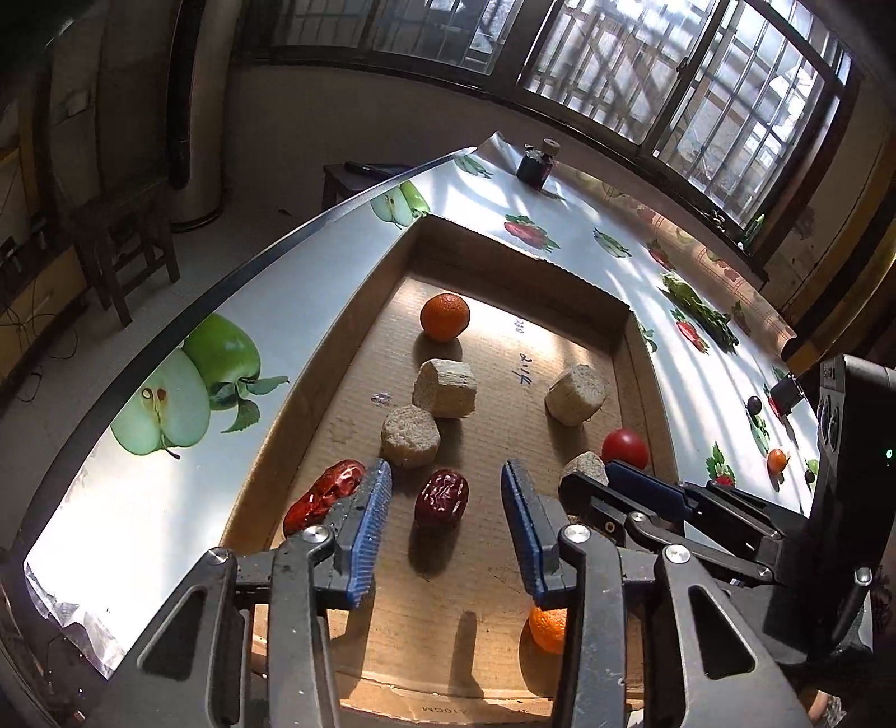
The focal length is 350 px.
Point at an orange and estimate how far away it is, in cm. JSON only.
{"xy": [446, 312], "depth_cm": 19.8}
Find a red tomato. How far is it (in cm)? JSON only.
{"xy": [623, 446], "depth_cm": 18.3}
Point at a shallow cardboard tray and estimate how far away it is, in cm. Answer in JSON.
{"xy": [440, 645], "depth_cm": 11.3}
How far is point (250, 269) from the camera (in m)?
0.188
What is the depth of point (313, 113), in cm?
106.4
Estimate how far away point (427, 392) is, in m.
0.170
